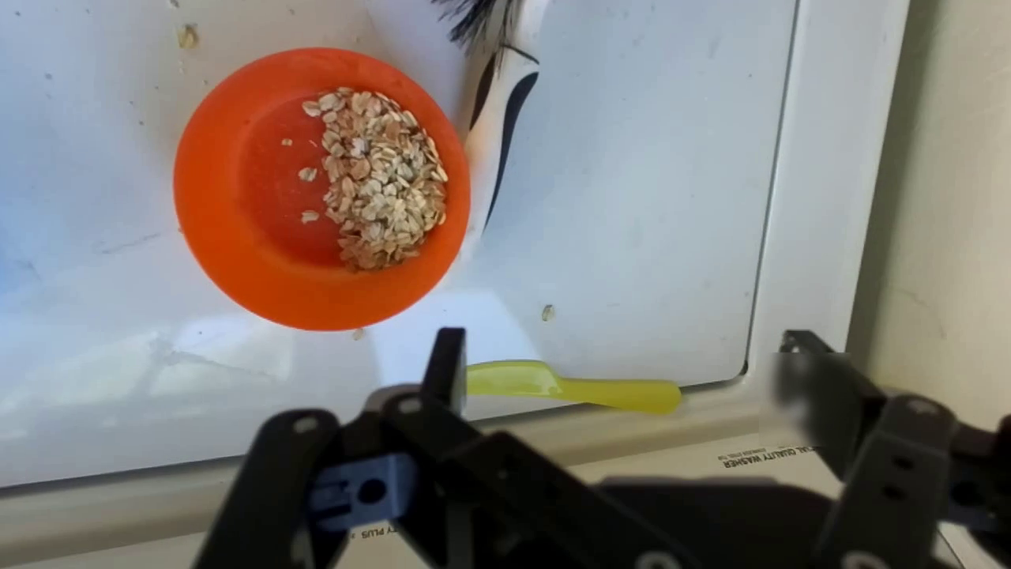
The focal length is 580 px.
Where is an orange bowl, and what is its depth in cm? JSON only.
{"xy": [268, 255], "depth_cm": 28.2}
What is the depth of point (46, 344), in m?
0.28
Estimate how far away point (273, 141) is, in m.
0.27
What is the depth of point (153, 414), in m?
0.30
